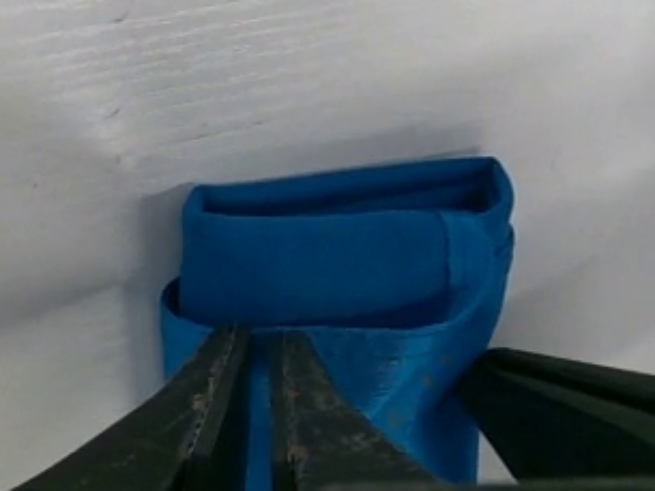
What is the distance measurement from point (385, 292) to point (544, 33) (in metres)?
0.080

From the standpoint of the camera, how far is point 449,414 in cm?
20.5

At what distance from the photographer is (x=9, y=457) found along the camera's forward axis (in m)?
0.167

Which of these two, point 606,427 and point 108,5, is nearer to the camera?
point 108,5

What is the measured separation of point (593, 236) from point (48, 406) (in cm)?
15.1

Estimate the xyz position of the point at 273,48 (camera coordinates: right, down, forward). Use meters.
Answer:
(-0.011, -0.038, 0.164)

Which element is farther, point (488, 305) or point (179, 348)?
point (488, 305)

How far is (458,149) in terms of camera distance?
198 mm

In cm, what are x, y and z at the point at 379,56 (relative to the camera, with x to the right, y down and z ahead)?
(1.1, -4.0, 17.7)

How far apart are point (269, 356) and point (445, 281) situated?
0.174ft

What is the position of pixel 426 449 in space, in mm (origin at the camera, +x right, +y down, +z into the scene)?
(23, 48, 200)

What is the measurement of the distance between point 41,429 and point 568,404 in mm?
112

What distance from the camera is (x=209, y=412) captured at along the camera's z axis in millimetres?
99

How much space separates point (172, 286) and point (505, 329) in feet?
0.344

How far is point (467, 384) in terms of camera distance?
0.204 meters

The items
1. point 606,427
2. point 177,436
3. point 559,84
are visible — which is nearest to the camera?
point 177,436

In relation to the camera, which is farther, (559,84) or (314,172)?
(559,84)

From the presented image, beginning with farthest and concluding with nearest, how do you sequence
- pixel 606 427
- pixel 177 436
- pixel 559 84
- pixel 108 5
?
pixel 559 84 → pixel 606 427 → pixel 108 5 → pixel 177 436

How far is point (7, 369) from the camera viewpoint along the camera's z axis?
160 millimetres

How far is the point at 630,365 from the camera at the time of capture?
0.270 m

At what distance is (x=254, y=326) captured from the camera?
0.157m

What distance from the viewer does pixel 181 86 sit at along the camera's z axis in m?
0.157
